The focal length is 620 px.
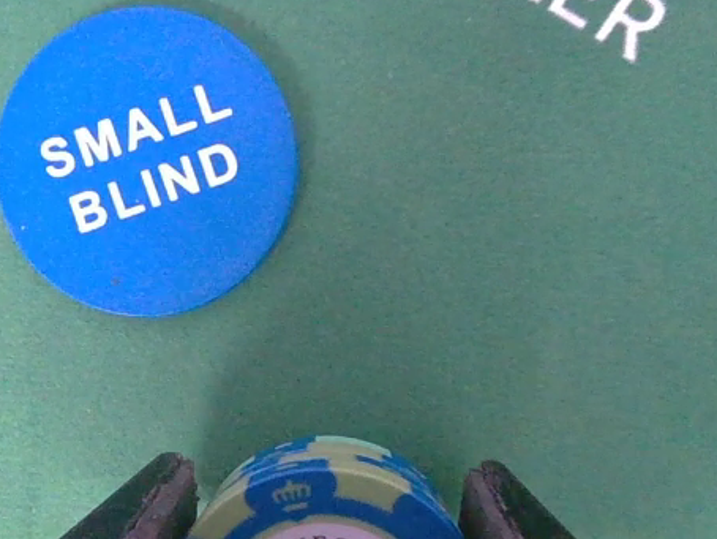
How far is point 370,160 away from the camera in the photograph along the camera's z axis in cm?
9.9

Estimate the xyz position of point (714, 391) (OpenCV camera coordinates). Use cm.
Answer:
(5.7, 2.0, 10.2)

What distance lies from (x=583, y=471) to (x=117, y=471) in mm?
77

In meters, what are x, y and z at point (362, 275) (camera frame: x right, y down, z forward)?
(0.001, 0.001, 0.100)

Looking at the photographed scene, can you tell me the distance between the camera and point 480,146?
10.0cm

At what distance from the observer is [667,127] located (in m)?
0.10

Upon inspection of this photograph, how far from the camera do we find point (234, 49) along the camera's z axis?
0.10 meters

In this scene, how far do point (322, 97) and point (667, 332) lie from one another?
6.7 centimetres

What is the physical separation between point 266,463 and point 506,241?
5.1cm

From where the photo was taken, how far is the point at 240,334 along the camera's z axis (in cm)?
10.0

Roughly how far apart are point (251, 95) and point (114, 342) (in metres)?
0.05

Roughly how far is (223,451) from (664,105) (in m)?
0.09

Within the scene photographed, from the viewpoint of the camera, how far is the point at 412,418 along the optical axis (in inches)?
3.99

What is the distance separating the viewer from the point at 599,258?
3.97 inches

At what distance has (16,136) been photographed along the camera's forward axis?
0.10m

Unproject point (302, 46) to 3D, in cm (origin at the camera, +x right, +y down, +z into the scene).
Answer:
(-0.9, -3.6, 9.8)

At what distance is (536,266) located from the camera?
0.10 metres
